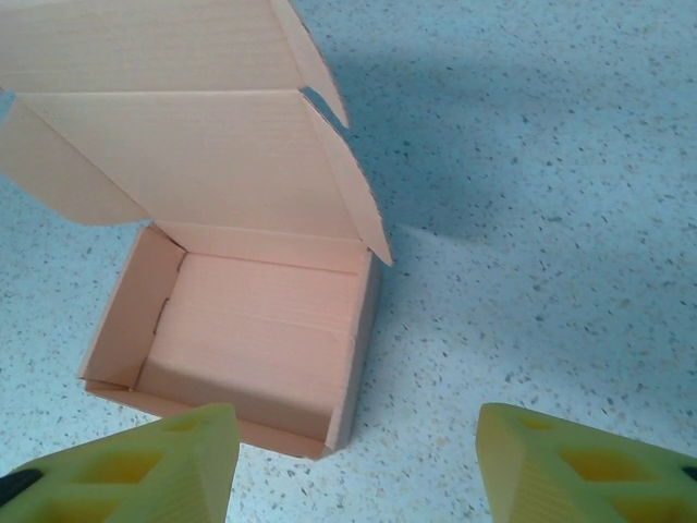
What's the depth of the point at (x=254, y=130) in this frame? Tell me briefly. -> In this image, the depth of the point at (x=254, y=130) is roughly 16.6 centimetres.
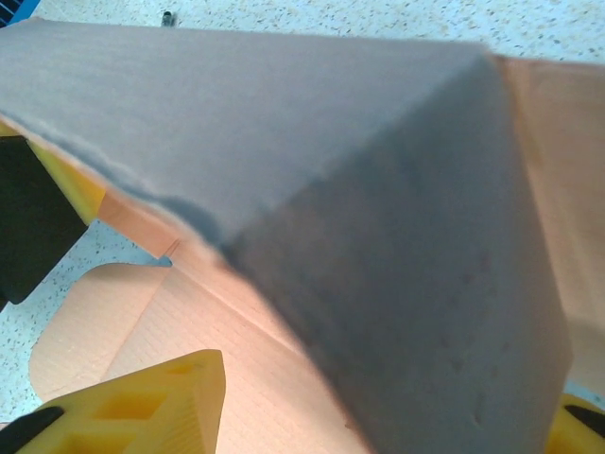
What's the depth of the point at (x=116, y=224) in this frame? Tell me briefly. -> In this image, the depth of the point at (x=116, y=224) is roughly 15.7 centimetres.
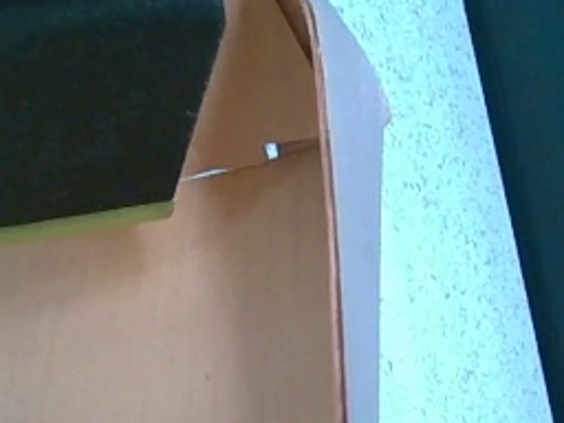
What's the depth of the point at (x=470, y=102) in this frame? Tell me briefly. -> In this image, the depth of the point at (x=470, y=102) is roughly 47.8 centimetres.
